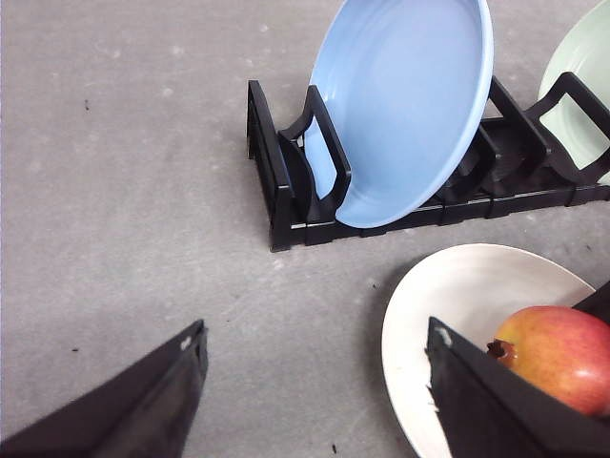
Input: depth of the point at <554, 414>
No need to be exact. Tell me briefly.
Output: Roughly 3 inches.
Input: What's the range from the camera to the white plate seen at <457, 287>? No need to be exact. Tell me briefly.
Output: 14 inches or so.
Input: What's the depth to the point at <34, 263>? No need to be exact. Answer in a sentence.
Output: I'd say 13 inches.
